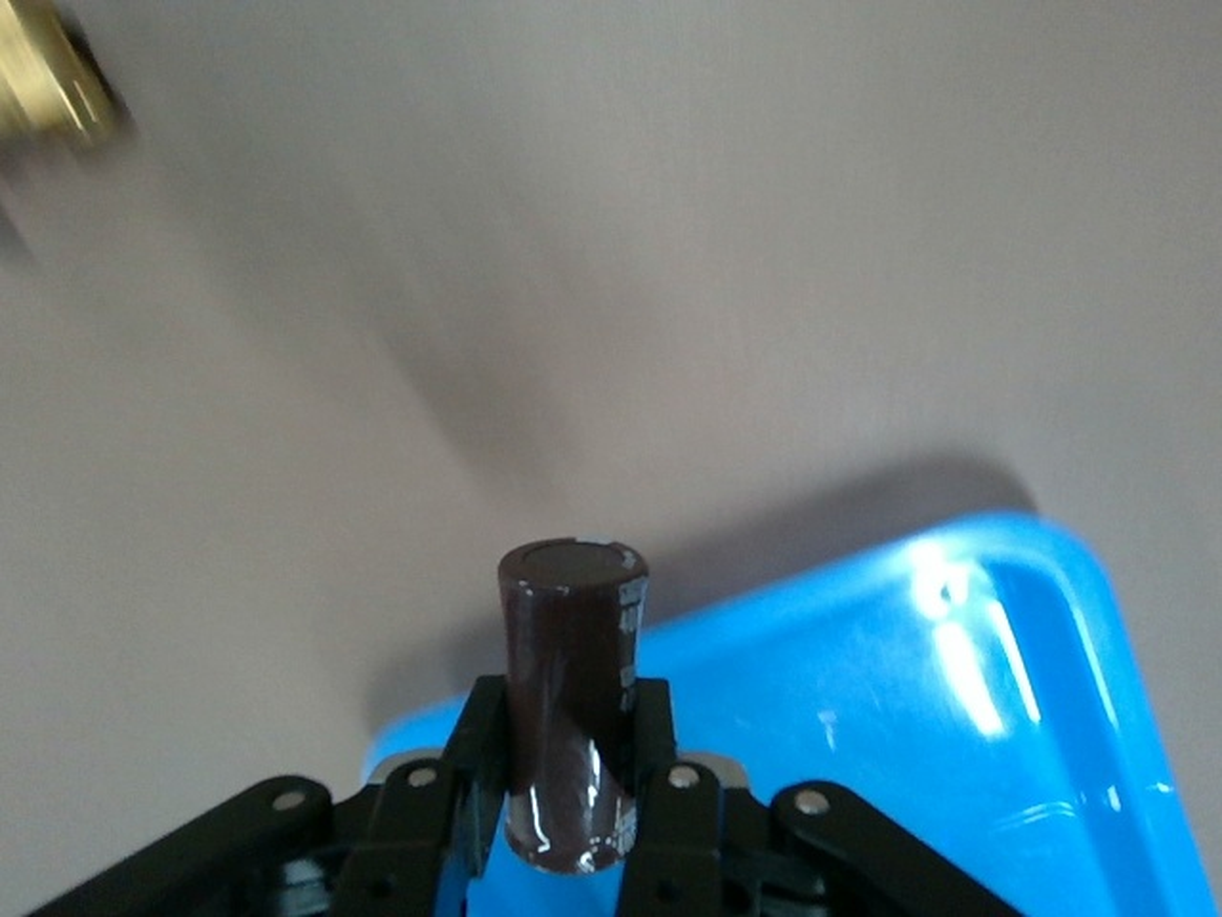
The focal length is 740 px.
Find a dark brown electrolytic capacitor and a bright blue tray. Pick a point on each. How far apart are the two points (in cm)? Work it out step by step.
Dark brown electrolytic capacitor: pixel (569, 591), depth ~ 12.9 cm
Bright blue tray: pixel (944, 673), depth ~ 26.5 cm
Offset in the image plane ~ 13.7 cm
Depth offset = 26.5 - 12.9 = 13.6 cm
Straight-line distance = sqrt(offset in the image plane**2 + depth offset**2) = sqrt(13.7**2 + 13.6**2) = 19.3 cm
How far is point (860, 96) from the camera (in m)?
0.218
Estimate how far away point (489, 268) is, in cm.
24.3
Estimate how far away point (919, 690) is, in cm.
26.8
